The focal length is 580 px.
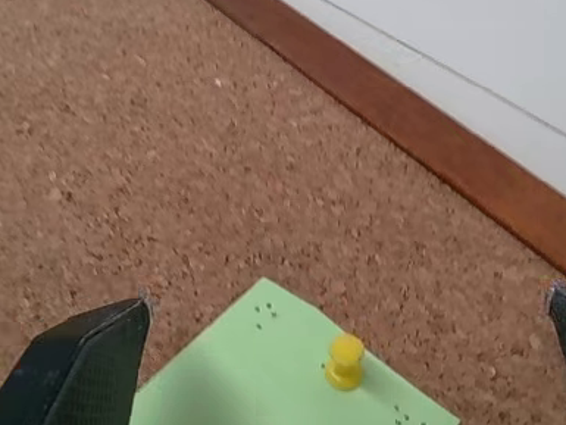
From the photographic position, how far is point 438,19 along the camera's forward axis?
8.33 inches

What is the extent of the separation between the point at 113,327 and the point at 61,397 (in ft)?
0.057

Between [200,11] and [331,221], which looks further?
[200,11]

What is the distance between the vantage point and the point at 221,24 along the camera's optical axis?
19.5 centimetres

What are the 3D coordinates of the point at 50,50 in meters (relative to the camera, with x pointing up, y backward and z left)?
(0.051, -0.189, 0.074)

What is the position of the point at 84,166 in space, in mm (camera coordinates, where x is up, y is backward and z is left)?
(12, -155, 52)

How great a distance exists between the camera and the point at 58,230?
0.142m

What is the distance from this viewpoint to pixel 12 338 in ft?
0.403

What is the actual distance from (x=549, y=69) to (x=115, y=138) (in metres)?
0.139

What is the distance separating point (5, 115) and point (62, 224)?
0.159 feet

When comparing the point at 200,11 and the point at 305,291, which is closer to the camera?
the point at 305,291

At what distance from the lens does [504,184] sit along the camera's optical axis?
14.4 centimetres

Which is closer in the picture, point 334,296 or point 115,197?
point 334,296

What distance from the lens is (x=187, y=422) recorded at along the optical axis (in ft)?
0.360

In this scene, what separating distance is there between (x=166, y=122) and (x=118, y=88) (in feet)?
0.074

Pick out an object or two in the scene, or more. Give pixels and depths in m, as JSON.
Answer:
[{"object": "yellow pushpin", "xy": [343, 359], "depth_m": 0.105}]

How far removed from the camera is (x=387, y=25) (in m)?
0.210

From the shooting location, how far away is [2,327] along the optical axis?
0.410 ft
